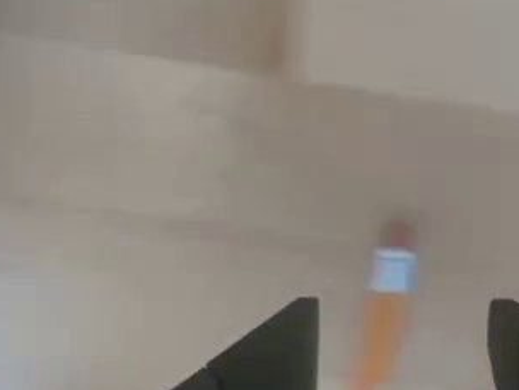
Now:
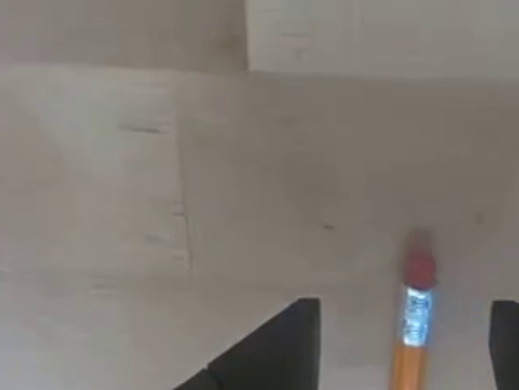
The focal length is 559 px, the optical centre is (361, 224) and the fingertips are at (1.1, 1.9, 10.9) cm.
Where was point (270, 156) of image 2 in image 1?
[292, 142]
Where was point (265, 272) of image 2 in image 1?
[275, 227]
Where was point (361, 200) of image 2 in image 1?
[357, 181]
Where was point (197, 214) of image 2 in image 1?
[228, 180]
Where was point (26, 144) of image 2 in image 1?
[109, 113]
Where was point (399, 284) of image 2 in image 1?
[382, 245]
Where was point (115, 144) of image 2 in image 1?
[176, 121]
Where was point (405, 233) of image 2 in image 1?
[389, 207]
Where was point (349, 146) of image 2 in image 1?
[353, 140]
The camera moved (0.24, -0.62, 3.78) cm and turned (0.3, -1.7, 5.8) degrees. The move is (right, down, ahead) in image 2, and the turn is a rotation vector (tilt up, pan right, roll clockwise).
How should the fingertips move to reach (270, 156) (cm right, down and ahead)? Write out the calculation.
Same point in image 1: (292, 142)
Lens distortion: small
With the camera's turn undone = (292, 142) rotated by (-0.3, 1.7, -5.8) degrees = (301, 152)
Disparity in x = 301 - 270 = 31 px
Pixels from centre = 301 - 361 = -60 px
Depth = (focal length * move right - pixels from centre * move ahead) / disparity = (559 * 0.24 - (-60) * 3.78) / 31 = (134.16 - (-226.8)) / 31 = 360.96 / 31 = 11.6 cm
Right of the camera = (x - centre x) * depth / focal length = (270 - 361) * 11.6 / 559 = -1.9 cm
Down from the camera = (y - centre y) * depth / focal length = (156 - 224) * 11.6 / 559 = -1.4 cm
Offset = (right, down, depth) - fingertips = (-1.9, -1.4, 11.6) - (1.1, 1.9, 10.9) = (-3.0, -3.3, 0.7) cm
Between the fingers? no
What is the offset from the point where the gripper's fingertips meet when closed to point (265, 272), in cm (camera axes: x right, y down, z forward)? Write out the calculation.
Same point in image 1: (275, 227)
Lens distortion: small
With the camera's turn undone = (275, 227) rotated by (-0.3, 1.7, -5.8) degrees = (293, 238)
Disparity in y = 238 - 272 = -34 px
Pixels from centre = 238 - 224 = 14 px
Depth = (focal length * move down - pixels from centre * move ahead) / disparity = (559 * (-0.62) - 14 * 3.78) / (-34) = (-346.58 - 52.92) / (-34) = -399.5 / (-34) = 11.8 cm
Right of the camera = (x - centre x) * depth / focal length = (265 - 361) * 11.8 / 559 = -2.0 cm
Down from the camera = (y - centre y) * depth / focal length = (272 - 224) * 11.8 / 559 = 1.0 cm
Offset = (right, down, depth) - fingertips = (-2.0, 1.0, 11.8) - (1.1, 1.9, 10.9) = (-3.1, -0.9, 0.9) cm
Between the fingers? maybe
